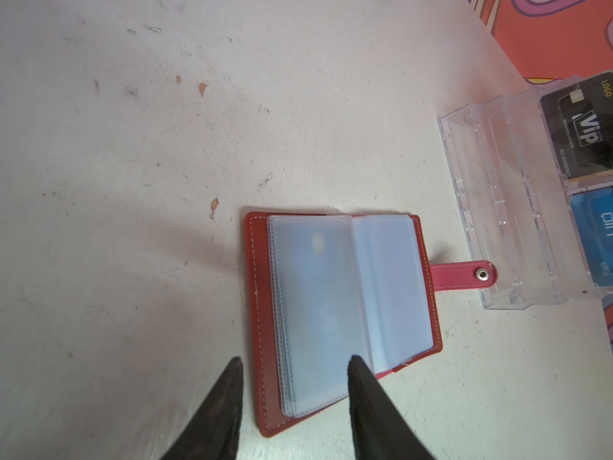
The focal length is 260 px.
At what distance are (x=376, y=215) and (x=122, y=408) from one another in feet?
0.567

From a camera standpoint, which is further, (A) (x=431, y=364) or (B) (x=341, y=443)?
(A) (x=431, y=364)

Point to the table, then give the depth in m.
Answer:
(126, 199), 0.112 m

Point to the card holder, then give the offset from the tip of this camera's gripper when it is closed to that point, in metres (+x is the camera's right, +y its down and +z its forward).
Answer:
(324,298), offset (0.014, -0.013, 0.056)

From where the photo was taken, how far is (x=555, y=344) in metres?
0.364

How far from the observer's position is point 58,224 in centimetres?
9.8

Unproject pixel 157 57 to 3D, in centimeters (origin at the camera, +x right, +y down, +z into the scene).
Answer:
(-7.8, -8.4, 13.1)

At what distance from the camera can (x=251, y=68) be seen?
163 millimetres

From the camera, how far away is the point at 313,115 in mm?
186

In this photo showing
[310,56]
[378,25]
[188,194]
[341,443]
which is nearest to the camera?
[188,194]

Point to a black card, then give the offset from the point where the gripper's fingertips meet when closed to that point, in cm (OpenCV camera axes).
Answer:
[582,127], offset (26.4, -14.0, 15.6)

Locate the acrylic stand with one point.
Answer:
(503, 199)

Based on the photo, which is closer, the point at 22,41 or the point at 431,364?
the point at 22,41

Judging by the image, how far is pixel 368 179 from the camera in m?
0.207

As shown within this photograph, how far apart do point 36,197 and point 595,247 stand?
0.391 metres

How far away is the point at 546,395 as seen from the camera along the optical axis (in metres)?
0.317

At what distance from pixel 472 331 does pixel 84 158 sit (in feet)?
1.036

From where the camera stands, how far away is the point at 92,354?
97 millimetres

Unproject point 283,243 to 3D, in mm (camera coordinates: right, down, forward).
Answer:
(-13, 7, 142)

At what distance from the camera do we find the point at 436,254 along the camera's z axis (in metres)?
0.242

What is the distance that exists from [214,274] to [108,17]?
5.04 inches
